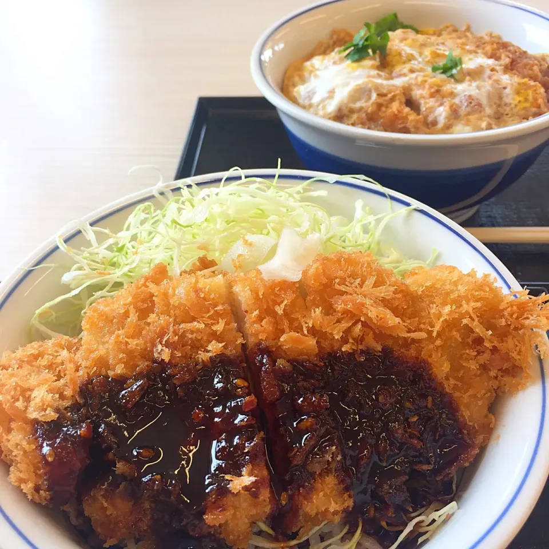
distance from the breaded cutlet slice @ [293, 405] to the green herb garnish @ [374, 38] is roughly 182 mm
